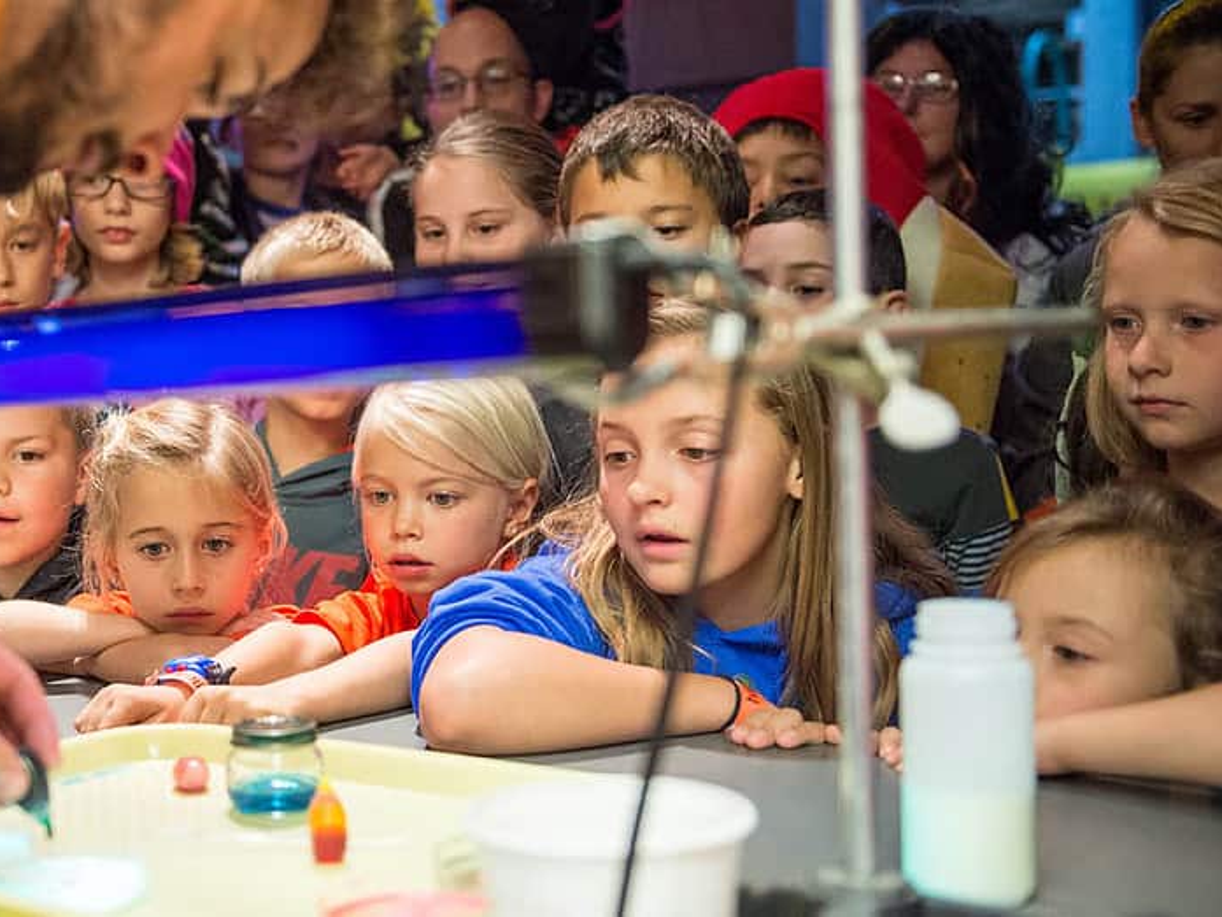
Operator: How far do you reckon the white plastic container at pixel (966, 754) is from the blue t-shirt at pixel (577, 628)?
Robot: 0.77 m.
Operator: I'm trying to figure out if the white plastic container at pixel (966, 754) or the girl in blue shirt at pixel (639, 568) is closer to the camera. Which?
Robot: The white plastic container.
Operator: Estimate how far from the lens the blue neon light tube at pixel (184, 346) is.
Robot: 1.29 m.
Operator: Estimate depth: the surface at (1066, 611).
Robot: 1.73 m.
